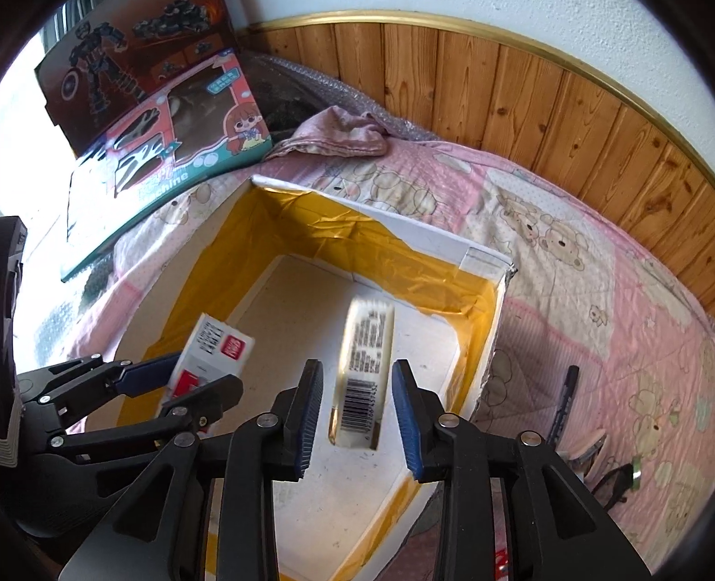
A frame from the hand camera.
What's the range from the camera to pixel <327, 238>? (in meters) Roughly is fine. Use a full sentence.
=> Relative to the camera, pixel <327, 238> sits at a depth of 0.24 m.
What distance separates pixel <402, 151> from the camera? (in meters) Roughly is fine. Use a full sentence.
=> The camera is separated from pixel <402, 151> by 0.41 m.
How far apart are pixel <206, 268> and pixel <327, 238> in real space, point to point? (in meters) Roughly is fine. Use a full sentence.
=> The real-world distance between pixel <206, 268> and pixel <327, 238> is approximately 0.11 m.
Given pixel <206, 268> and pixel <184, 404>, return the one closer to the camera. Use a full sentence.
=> Checking pixel <206, 268> against pixel <184, 404>, the one with less depth is pixel <184, 404>.
